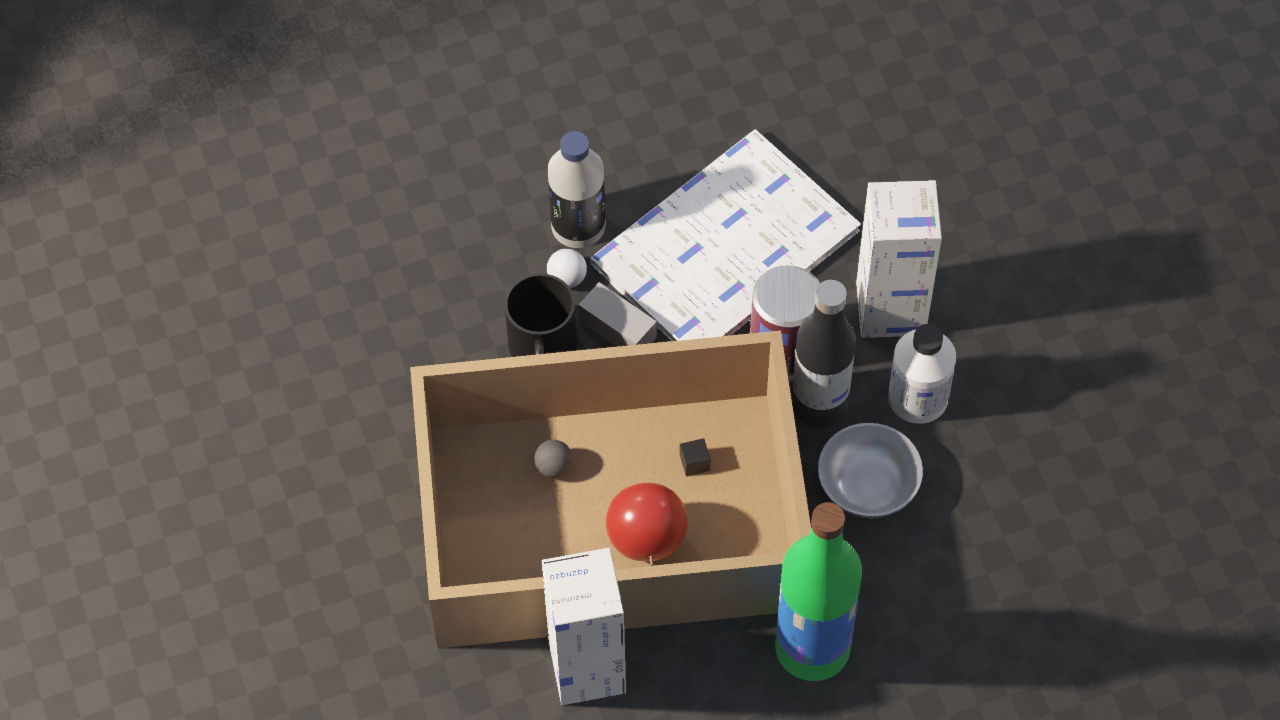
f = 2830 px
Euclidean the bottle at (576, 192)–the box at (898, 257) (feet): 1
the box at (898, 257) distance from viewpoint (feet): 9
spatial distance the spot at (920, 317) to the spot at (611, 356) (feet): 1
